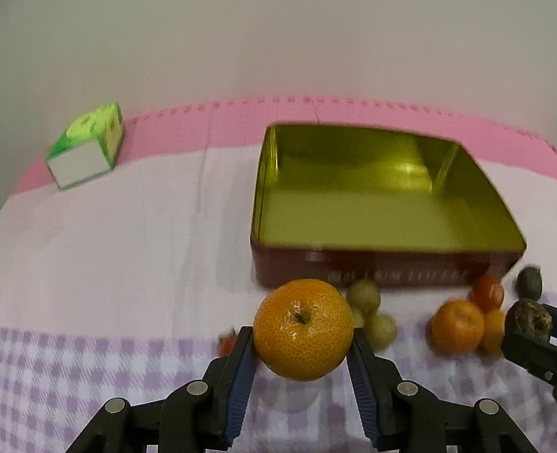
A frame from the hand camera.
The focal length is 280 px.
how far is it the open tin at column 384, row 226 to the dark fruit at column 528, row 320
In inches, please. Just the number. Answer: 6.5
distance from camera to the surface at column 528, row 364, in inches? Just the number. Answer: 3.5
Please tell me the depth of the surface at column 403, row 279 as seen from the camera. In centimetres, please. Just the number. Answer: 19.7
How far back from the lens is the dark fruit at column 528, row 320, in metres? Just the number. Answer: 0.103
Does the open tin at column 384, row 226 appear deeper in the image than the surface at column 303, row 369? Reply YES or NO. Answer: YES
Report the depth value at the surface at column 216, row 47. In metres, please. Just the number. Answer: 0.391
